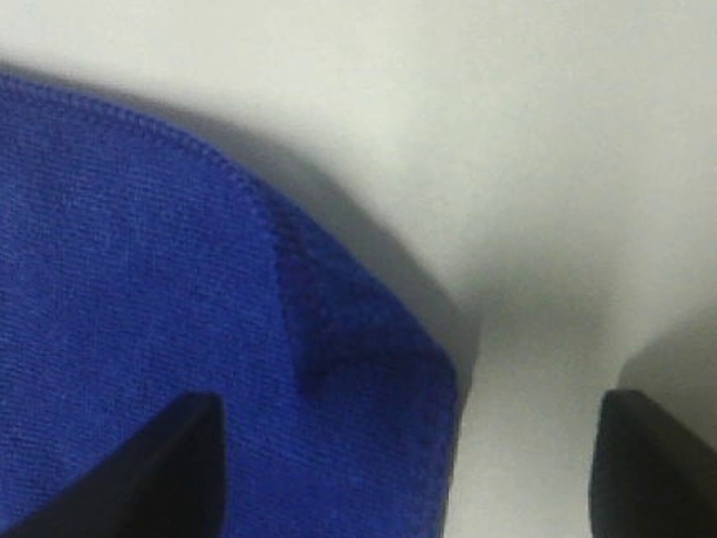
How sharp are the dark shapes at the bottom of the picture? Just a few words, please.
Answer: Blurry and out of focus
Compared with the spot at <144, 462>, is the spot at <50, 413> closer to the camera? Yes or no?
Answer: No
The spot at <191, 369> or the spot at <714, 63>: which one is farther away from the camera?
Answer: The spot at <191, 369>
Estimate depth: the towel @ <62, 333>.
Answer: 17.1 cm
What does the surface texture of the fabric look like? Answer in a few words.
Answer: Fine, ribbed and fuzzy
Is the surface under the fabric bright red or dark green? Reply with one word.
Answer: Neither
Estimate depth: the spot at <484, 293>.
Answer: 13.1 cm
